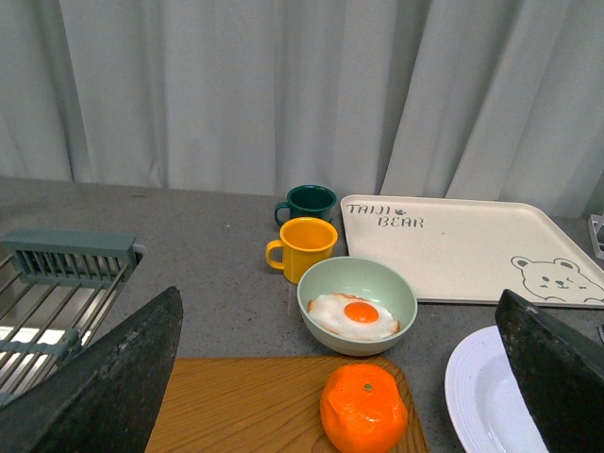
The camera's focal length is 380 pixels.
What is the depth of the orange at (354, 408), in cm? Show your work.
Real span ≈ 7.2 cm
Edges: (319, 408), (406, 408)
Span in pixels = 406 − 319 = 87 px
Depth = focal length × real span ÷ span in pixels = 380 × 7.2 ÷ 87 = 31.4 cm
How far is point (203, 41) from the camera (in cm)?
58.8
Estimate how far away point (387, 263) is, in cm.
57.1
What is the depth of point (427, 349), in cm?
44.1
